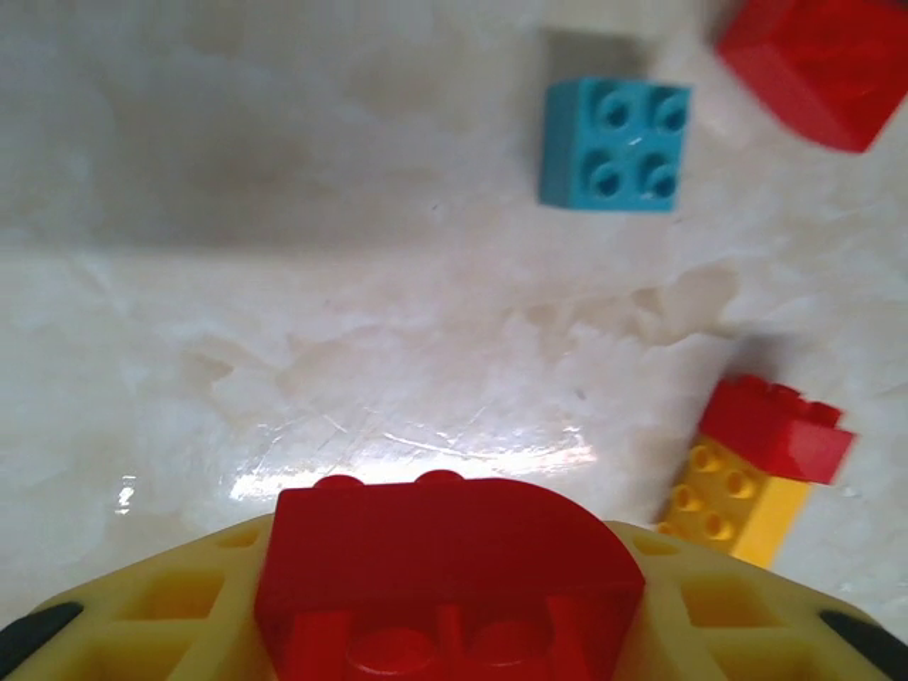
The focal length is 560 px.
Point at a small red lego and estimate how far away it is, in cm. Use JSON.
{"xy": [786, 433], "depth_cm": 16.9}
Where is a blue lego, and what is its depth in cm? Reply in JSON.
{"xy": [616, 134], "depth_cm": 13.7}
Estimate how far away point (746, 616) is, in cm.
6.4
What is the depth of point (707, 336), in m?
0.189
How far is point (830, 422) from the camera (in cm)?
17.6
